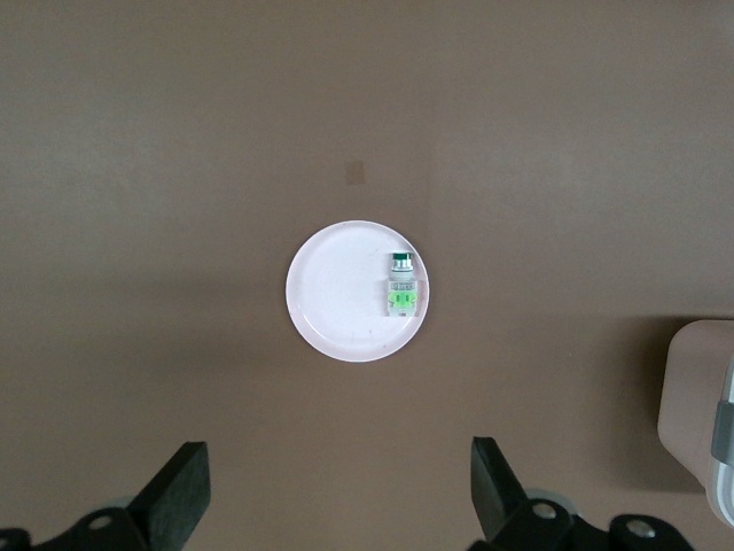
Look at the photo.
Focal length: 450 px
Prompt: Depth reading at the plate near (340, 305), in centimetres? Leave out the unit.
Response: 59.1

Prompt: distance pixel (188, 43) and the plate near (340, 305)
(Unit: centimetres) Leave out the unit.
Response: 37.8

Prompt: What's the z-distance of pixel (337, 339) from the camera, in centimetres? Leave out the unit.
Response: 59.7

Prompt: Estimate depth: pixel (95, 84). (Unit: centimetres) Leave out the unit.
Response: 54.9

Prompt: In this photo, does pixel (56, 326) lie less than 90 centimetres from the point the shot was taken from?
Response: Yes.

Prompt: Can you tell if pixel (672, 287) is more than 30 centimetres away from the camera?
Response: Yes.

